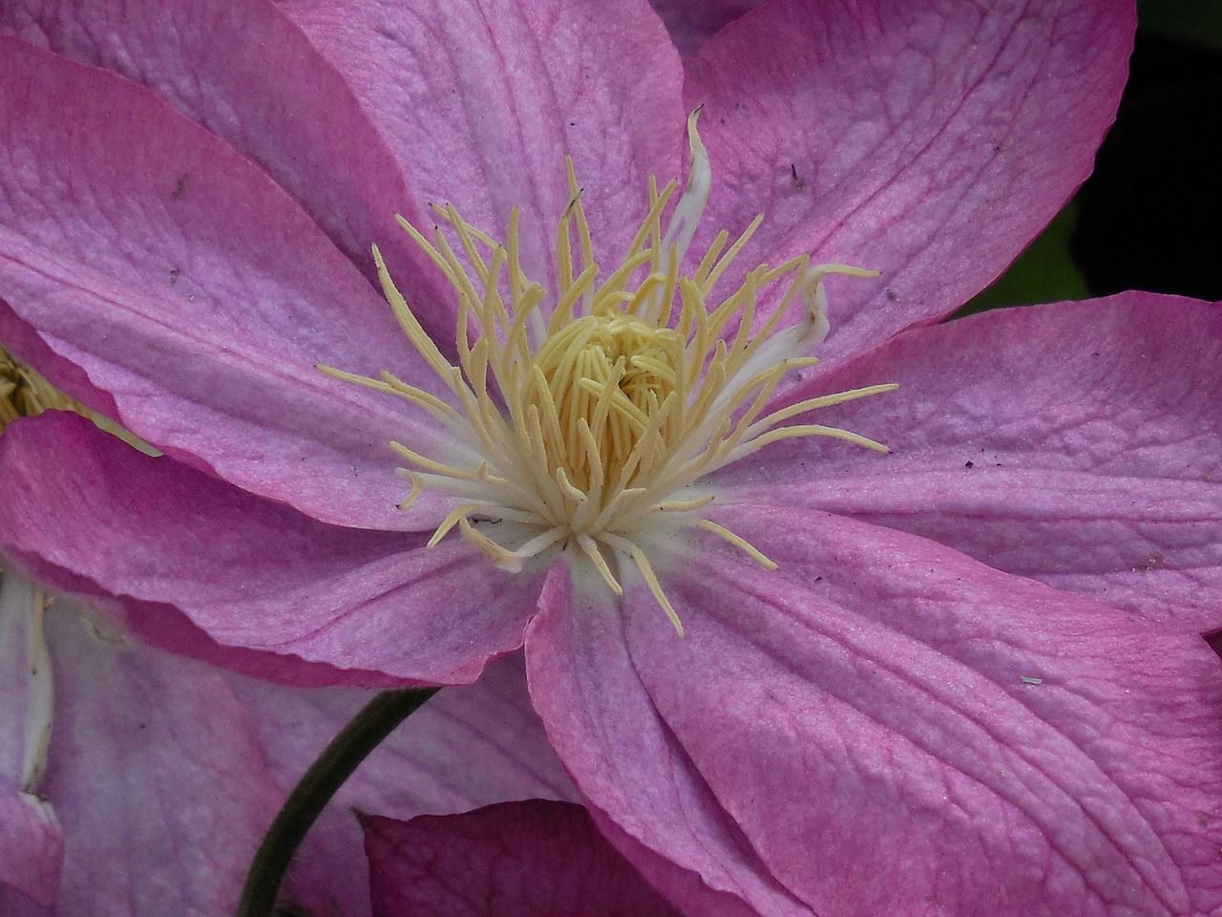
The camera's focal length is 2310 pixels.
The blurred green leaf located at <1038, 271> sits 229mm from the camera.
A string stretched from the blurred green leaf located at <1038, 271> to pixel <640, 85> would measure 56mm.
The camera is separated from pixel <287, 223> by 176mm.
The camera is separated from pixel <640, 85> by 192mm.
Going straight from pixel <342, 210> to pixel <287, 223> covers 6mm.
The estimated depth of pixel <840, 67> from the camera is 194mm.
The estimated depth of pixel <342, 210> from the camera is 181mm.
